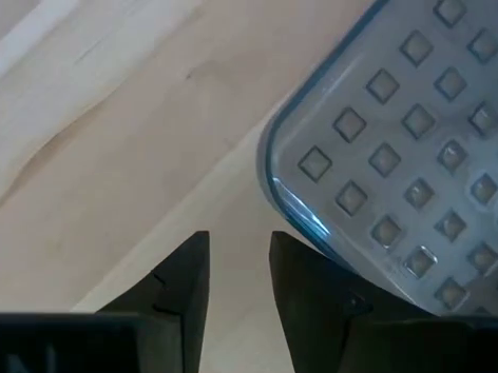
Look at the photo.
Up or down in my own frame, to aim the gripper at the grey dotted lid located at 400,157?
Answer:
The gripper should go up.
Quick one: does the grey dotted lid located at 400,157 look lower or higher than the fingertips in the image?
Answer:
In the image, the grey dotted lid located at 400,157 appears higher than the fingertips.
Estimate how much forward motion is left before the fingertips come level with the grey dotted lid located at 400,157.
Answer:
About 29 mm.
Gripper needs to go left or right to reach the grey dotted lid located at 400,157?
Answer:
Pretty sure it's right.
